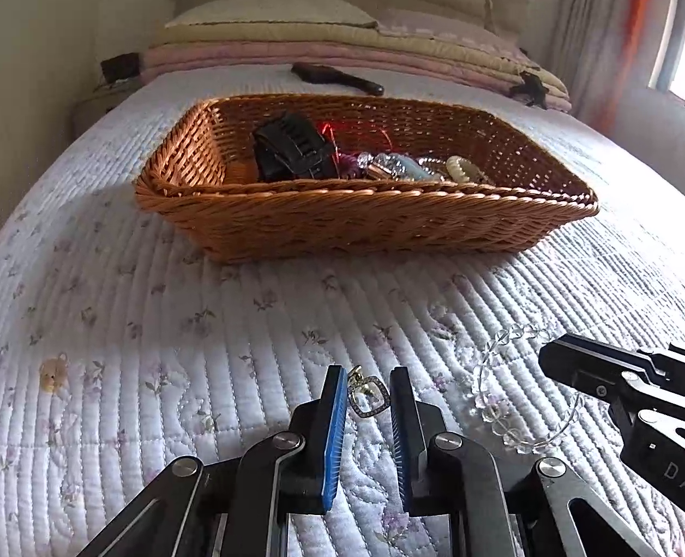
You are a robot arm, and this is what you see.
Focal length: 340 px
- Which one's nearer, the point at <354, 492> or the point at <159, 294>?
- The point at <354, 492> is in front.
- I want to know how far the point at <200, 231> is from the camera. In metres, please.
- It's 0.16 m away.
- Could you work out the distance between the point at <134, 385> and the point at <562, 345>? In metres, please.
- approx 0.19 m
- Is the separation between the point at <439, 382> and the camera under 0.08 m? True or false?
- false
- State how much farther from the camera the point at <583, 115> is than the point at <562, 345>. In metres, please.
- Around 1.42 m, I think.
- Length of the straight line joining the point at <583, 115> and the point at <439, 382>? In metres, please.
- Estimated: 2.30 m.
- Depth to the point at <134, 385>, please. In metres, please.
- 0.13 m, roughly.
